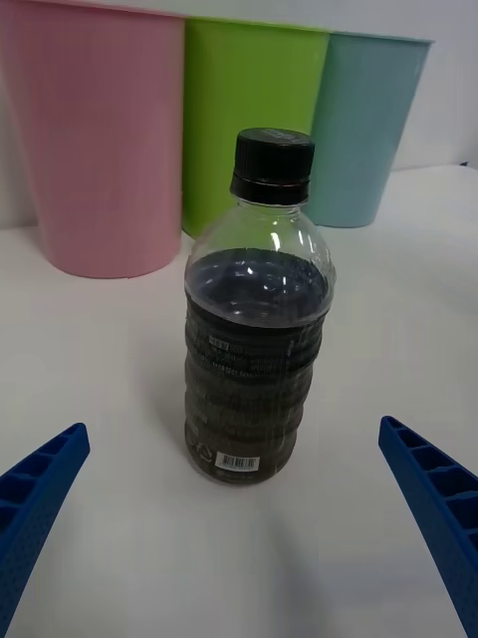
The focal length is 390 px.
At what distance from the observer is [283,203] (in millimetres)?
147

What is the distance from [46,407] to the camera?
0.26 meters

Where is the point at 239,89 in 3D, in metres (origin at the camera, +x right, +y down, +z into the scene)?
(0.002, -0.223, 0.374)

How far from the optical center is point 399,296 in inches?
16.12

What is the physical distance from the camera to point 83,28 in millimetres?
275

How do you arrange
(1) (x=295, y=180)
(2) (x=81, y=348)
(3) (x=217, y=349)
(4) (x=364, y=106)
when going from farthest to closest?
(4) (x=364, y=106) → (2) (x=81, y=348) → (3) (x=217, y=349) → (1) (x=295, y=180)

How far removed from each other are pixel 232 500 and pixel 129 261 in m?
0.26

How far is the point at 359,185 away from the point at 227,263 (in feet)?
1.39

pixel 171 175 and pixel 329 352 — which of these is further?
pixel 171 175

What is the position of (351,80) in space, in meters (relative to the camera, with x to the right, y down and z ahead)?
(0.129, -0.273, 0.441)

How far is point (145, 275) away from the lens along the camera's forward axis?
0.41m

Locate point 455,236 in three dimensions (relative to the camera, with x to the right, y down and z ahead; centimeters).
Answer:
(31.2, -12.1, 55.7)

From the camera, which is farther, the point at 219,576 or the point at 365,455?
the point at 365,455

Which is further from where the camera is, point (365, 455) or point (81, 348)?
point (81, 348)

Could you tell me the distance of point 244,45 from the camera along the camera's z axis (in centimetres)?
35.1

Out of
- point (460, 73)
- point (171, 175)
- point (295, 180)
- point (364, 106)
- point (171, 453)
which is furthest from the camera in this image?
point (460, 73)

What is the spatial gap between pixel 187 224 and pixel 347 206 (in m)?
0.22

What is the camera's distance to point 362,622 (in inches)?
6.94

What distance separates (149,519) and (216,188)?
1.131 feet

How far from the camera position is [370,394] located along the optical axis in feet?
0.95

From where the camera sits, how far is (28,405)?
26.1cm

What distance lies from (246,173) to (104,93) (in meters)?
0.23

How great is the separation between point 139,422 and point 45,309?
16.6 cm
